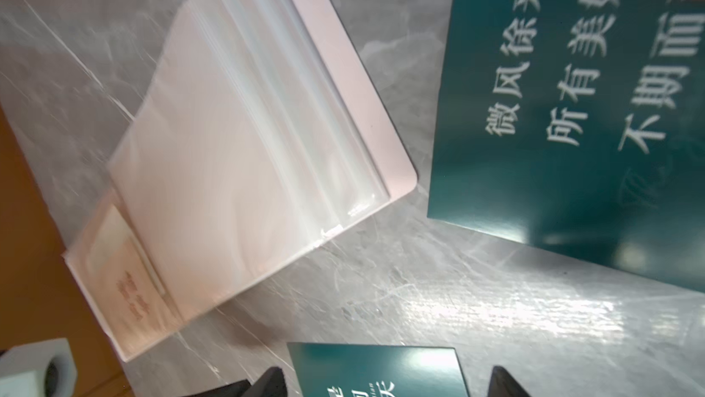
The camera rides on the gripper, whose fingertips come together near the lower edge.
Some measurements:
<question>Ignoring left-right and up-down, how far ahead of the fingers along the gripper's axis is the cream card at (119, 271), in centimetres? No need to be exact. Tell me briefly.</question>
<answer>The cream card at (119, 271) is 19 centimetres ahead.</answer>
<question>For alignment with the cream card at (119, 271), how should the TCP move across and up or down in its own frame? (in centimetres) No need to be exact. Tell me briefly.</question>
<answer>Shift 29 centimetres left and 9 centimetres down.</answer>
